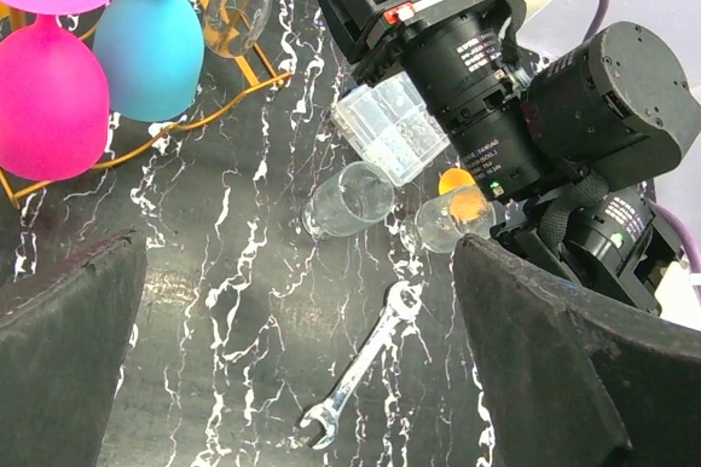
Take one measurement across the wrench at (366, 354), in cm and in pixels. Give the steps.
True size ≈ 19.9 cm
Edges: (320, 424), (412, 287)
Size in the image = √((412 − 320)² + (424 − 287)²) = 165 px
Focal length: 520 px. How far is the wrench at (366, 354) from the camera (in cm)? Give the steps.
Distance = focal length × true size / size in the image = 520 × 19.9 / 165 = 62.7 cm
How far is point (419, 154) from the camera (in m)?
0.69
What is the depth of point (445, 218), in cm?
61.5
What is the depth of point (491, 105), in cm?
30.2
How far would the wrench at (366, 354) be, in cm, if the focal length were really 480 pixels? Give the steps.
Distance = focal length × true size / size in the image = 480 × 19.9 / 165 = 57.9 cm
